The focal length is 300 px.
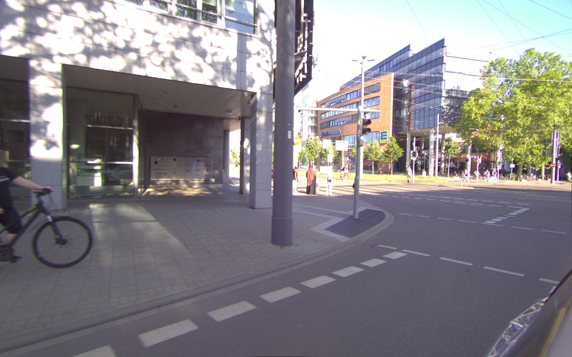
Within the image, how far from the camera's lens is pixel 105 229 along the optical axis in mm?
6249

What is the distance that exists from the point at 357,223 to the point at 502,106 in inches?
2208

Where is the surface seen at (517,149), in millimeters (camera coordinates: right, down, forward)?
(37721, -4022, 47430)

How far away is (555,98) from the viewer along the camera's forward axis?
42339 millimetres

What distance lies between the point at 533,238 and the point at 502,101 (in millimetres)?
54040

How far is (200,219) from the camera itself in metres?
7.78

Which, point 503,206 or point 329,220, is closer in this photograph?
point 329,220

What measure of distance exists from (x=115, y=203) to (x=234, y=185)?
11.4 meters

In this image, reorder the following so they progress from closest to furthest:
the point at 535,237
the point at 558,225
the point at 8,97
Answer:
the point at 535,237, the point at 558,225, the point at 8,97

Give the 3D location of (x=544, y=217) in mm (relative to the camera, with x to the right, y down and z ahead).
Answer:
(8923, 1386, 10067)

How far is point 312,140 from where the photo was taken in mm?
43770

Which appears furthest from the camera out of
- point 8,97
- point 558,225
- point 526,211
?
point 526,211

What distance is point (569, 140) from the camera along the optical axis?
53.4m

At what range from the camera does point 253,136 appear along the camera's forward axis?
10295 millimetres

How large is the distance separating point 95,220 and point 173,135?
11326 millimetres

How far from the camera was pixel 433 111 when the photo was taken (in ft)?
200

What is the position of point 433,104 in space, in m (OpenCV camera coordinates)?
(31.29, -14.06, 61.13)

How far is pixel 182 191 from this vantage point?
46.9 feet

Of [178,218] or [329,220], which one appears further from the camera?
[329,220]

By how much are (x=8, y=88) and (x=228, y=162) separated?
15474 mm

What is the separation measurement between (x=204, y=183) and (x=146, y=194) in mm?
6509

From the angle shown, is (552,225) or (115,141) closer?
(552,225)

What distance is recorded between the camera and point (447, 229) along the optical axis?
7.85 metres
